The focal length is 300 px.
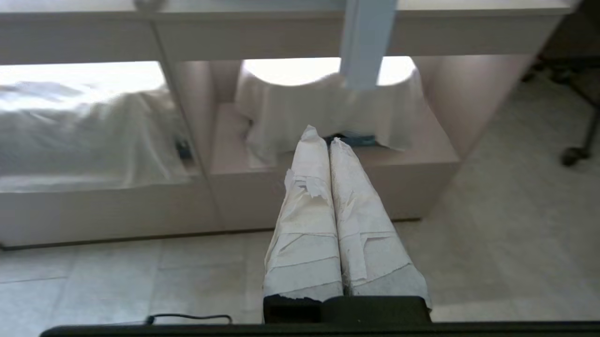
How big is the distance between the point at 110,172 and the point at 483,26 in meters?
1.06

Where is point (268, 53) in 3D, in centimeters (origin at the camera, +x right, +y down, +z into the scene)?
(-7.2, -24.8, 65.2)

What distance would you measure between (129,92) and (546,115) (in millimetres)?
2186

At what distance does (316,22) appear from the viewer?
608 millimetres

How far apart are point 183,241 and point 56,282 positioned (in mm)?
468

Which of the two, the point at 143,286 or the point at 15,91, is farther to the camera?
the point at 143,286

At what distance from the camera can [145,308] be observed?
1.10 meters

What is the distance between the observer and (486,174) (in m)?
1.53

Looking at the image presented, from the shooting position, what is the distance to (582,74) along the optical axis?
6.466 feet

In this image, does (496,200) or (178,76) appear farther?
(496,200)

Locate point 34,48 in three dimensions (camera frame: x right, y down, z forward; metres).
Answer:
(-0.525, -0.237, 0.595)

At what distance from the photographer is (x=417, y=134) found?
110.0 cm

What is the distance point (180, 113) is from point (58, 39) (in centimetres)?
26.7

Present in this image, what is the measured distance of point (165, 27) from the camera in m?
0.59

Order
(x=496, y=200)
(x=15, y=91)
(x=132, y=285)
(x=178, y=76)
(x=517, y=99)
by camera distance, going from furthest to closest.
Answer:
(x=517, y=99)
(x=496, y=200)
(x=132, y=285)
(x=15, y=91)
(x=178, y=76)

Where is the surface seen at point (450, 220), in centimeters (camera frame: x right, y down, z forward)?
(66.0, 23.1, 136.3)

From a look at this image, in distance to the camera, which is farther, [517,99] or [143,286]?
[517,99]

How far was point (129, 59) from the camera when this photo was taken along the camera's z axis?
0.63m

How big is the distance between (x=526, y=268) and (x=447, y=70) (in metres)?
0.88

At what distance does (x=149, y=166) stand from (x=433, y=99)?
1.05m

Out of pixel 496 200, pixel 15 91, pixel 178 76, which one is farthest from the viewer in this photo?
pixel 496 200

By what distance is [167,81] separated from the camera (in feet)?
2.26

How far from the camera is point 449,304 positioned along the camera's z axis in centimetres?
114.3
